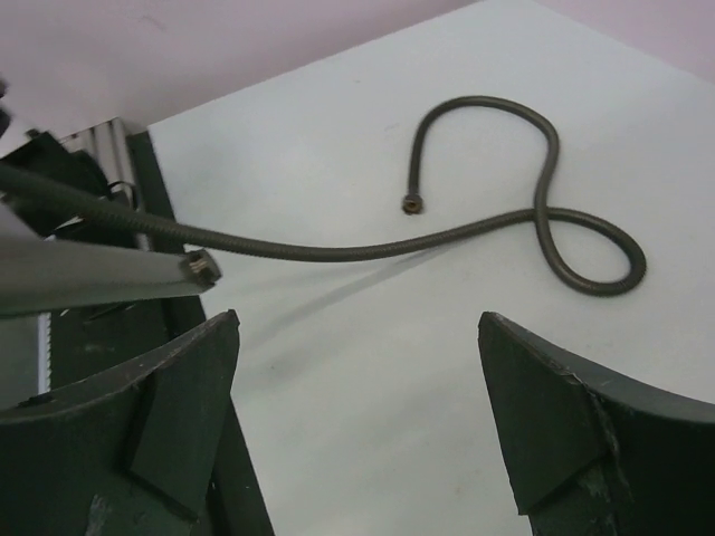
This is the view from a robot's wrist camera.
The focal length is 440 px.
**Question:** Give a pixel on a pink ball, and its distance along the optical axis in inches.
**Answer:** Not visible

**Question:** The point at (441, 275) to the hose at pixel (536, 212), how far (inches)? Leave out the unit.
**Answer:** 4.8

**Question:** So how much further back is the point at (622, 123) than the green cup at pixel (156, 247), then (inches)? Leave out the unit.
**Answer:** Can't see any green cup

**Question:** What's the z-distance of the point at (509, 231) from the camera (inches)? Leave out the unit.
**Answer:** 18.3

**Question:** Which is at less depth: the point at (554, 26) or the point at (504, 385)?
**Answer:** point at (504, 385)

